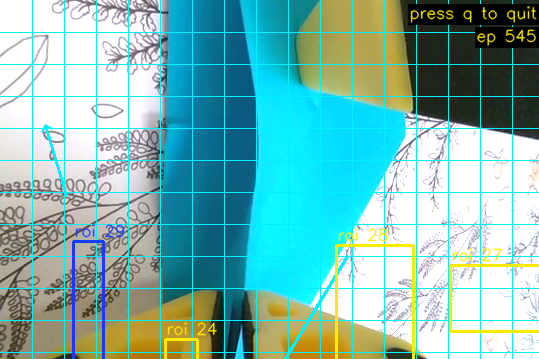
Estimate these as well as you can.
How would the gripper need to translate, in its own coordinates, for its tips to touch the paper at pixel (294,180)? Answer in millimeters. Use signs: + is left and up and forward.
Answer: -18, 15, 33
